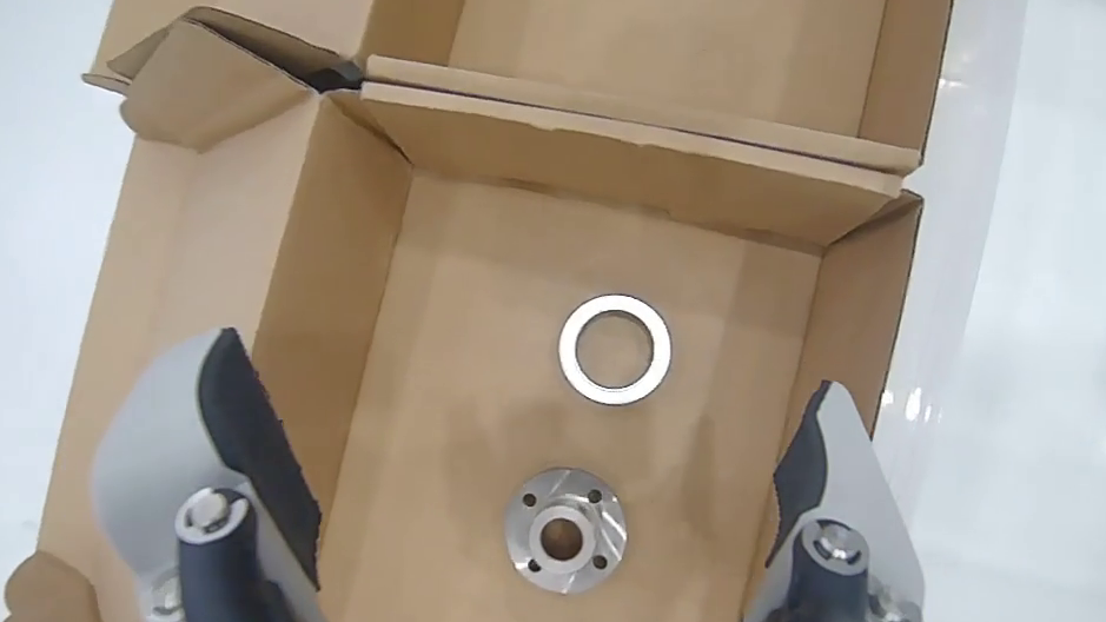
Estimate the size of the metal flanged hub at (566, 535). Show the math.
Physical size ≈ 5.6 cm
Edges: (566, 468), (566, 593)
Apparent size = 593 − 468 = 125 px
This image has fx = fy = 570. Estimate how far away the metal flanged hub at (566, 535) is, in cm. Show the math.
Depth = focal length × physical size ÷ apparent size = 570 × 5.6 ÷ 125 = 25.5 cm
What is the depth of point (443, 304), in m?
0.279
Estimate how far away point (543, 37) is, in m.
0.278
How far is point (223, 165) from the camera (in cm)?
31.8
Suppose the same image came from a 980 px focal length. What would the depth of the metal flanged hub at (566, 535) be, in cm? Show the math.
Depth = focal length × physical size ÷ apparent size = 980 × 5.6 ÷ 125 = 43.9 cm
